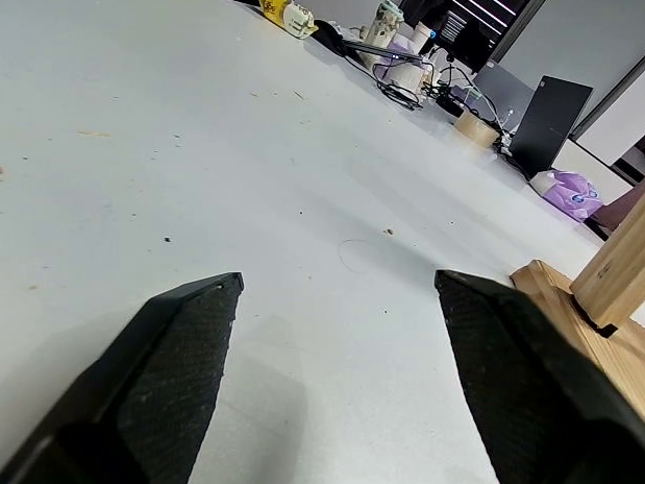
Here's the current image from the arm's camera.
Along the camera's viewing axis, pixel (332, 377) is 11.1cm out.
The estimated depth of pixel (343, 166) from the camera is 25.6cm.
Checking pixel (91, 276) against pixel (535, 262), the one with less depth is pixel (91, 276).
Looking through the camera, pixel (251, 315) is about 11.5cm away.
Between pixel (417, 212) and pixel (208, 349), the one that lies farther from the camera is pixel (417, 212).
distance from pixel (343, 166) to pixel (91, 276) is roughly 19.5cm
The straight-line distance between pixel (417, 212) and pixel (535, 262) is 9.9cm.
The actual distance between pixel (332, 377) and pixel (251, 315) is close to 3.7cm.
